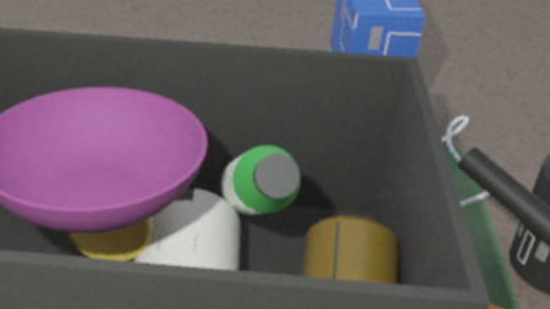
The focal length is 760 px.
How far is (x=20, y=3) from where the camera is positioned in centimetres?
100.3

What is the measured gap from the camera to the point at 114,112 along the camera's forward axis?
0.58 metres

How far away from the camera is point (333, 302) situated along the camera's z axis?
0.44 m

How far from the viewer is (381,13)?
70.0cm

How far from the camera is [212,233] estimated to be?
1.917 feet

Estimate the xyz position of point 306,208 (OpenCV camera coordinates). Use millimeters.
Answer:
(29, 50, 734)

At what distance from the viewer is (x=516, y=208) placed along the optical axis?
0.60m

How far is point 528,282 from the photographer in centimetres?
68.8

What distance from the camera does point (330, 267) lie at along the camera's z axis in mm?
569

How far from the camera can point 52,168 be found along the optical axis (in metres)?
0.56
